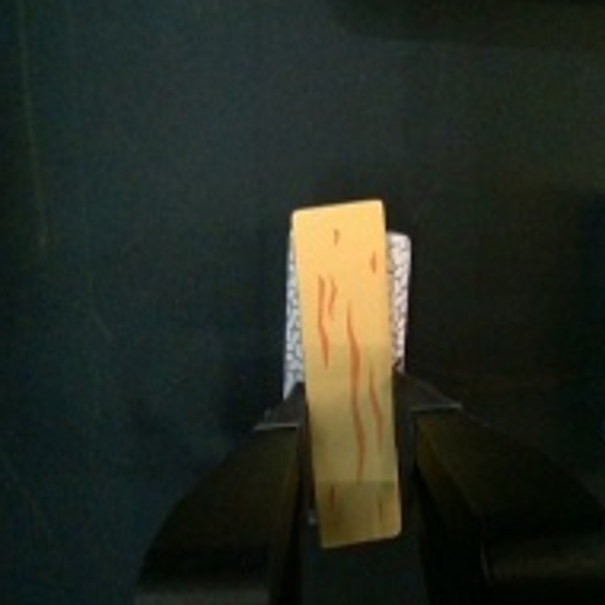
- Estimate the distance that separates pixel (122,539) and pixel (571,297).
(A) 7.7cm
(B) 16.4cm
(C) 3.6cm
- B
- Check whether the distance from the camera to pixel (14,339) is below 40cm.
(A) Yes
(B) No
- A
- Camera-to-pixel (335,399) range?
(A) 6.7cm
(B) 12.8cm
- B
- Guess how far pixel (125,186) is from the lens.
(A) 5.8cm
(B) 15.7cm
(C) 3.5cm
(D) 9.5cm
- B
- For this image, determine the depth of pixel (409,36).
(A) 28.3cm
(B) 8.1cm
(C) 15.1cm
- C
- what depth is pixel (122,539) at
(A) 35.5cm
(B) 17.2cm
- B
